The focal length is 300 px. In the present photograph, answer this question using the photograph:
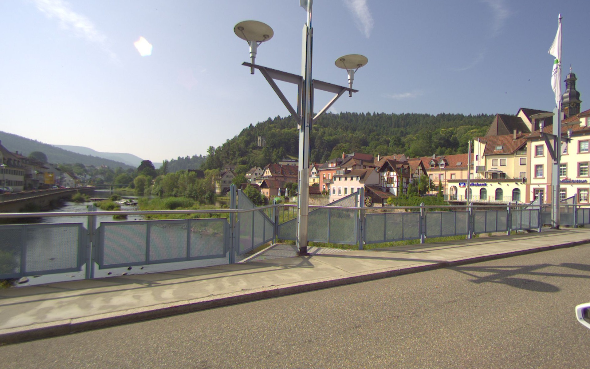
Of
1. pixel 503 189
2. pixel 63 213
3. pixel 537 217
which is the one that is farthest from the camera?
pixel 503 189

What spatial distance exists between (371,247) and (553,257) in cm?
2074

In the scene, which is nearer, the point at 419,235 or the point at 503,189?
the point at 419,235

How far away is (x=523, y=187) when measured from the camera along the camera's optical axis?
159 ft

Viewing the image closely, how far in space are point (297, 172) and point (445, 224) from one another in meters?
5.22

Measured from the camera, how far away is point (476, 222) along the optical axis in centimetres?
985

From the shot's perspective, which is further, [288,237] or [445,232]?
[445,232]

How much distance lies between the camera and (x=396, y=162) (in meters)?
77.0

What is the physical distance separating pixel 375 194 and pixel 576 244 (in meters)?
64.7

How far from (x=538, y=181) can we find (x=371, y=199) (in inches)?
1305

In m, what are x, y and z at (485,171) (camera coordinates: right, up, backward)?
(39.86, 3.17, -64.08)

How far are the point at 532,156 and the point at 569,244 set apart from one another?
48.5 meters

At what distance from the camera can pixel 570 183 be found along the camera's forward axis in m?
43.0

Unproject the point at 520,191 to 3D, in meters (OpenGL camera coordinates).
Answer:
(36.02, -0.69, -48.81)

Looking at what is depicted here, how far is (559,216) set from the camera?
13.6 m

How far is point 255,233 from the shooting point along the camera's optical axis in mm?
6836

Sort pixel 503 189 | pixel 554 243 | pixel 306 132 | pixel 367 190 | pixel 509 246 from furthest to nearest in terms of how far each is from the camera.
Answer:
pixel 367 190 → pixel 503 189 → pixel 554 243 → pixel 509 246 → pixel 306 132

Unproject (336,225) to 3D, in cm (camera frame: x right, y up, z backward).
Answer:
(97, -94, -756)

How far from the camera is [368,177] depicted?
76.8 meters

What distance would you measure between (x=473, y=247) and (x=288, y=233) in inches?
180

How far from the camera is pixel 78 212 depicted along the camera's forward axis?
4.48m

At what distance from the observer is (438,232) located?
889 centimetres

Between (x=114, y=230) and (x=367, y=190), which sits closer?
(x=114, y=230)
